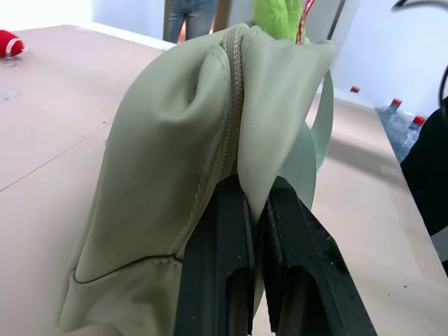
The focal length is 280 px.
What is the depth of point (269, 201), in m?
0.07
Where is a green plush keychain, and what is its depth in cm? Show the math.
Position in the image: (277, 17)
Endpoints: (255, 21), (299, 21)
Size in the image = 299 - 255 = 44 px
True size ≈ 2.1 cm
Depth = focal length × true size / size in the image = 280 × 2.1 / 44 = 13.4 cm
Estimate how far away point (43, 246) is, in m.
0.20
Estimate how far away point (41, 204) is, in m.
0.23
